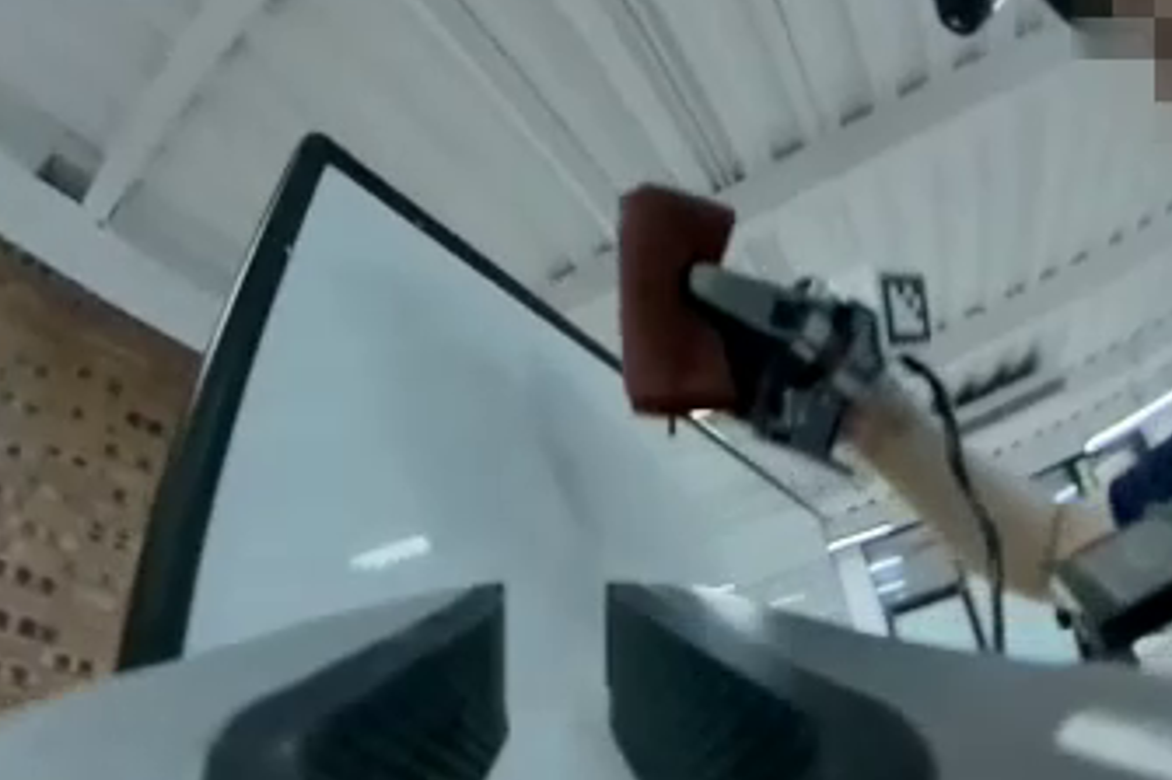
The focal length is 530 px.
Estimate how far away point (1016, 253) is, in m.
2.248
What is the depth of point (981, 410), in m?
3.251
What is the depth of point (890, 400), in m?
0.321
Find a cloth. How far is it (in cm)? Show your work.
Location: (673, 295)
Opposite edges: (672, 192), (684, 419)
Apparent size = sqrt((684 - 672)^2 + (419 - 192)^2) = 227 px
Real size: about 14.7 cm
Depth = focal length * real size / apparent size = 530 * 14.7 / 227 = 34.3 cm
